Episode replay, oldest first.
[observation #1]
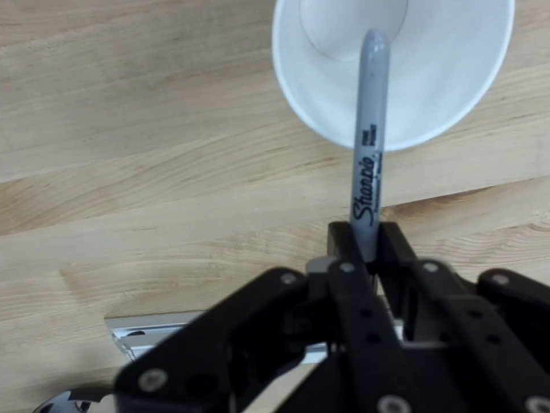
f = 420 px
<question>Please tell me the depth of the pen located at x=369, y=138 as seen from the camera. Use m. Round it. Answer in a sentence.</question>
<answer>The range from the camera to the pen located at x=369, y=138 is 0.15 m.</answer>
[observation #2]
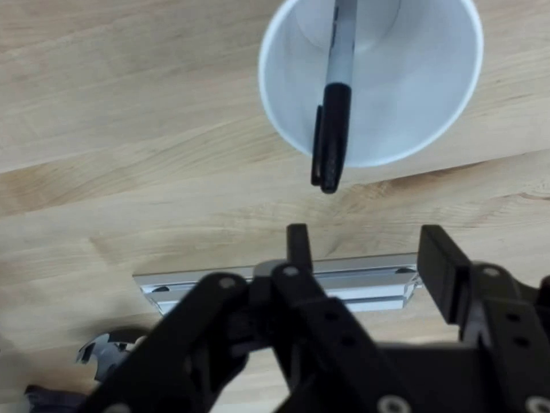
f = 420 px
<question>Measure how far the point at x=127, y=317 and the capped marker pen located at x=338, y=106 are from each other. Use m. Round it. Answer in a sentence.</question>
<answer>The distance separating the point at x=127, y=317 and the capped marker pen located at x=338, y=106 is roughly 0.42 m.</answer>
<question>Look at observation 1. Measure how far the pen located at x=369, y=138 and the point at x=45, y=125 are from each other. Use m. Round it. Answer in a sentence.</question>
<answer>Going straight from the pen located at x=369, y=138 to the point at x=45, y=125 covers 0.23 m.</answer>
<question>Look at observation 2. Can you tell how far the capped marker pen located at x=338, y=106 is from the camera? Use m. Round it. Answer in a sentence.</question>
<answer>The capped marker pen located at x=338, y=106 sits 0.15 m from the camera.</answer>
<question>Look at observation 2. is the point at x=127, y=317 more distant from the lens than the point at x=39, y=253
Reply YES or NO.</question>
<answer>YES</answer>
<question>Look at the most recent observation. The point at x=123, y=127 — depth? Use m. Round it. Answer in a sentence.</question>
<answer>The distance between the lens and the point at x=123, y=127 is 0.31 m.</answer>
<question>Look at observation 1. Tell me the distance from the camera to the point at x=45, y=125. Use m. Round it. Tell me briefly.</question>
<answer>The point at x=45, y=125 is at a depth of 0.29 m.</answer>
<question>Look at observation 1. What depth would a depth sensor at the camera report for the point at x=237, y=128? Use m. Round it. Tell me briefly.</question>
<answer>The depth of the point at x=237, y=128 is 0.29 m.</answer>
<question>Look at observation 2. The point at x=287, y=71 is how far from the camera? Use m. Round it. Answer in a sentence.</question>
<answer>The picture puts the point at x=287, y=71 at a depth of 0.20 m.</answer>
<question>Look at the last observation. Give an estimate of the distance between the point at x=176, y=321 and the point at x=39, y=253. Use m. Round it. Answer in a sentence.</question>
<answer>Between the point at x=176, y=321 and the point at x=39, y=253, the distance is 0.37 m.</answer>
